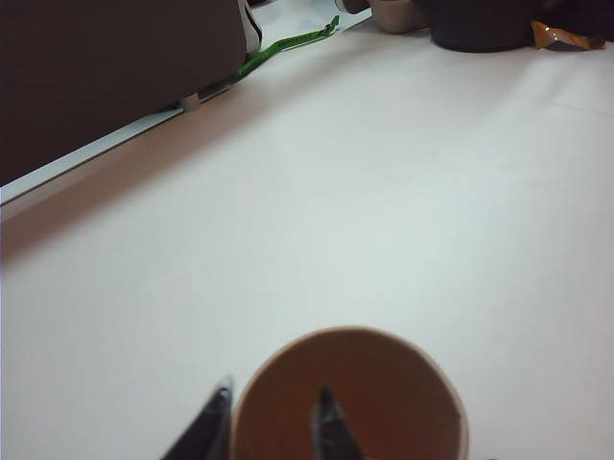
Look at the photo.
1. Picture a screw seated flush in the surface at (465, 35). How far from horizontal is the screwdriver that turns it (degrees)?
5
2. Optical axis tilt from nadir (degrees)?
50
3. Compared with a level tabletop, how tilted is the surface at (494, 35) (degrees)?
87
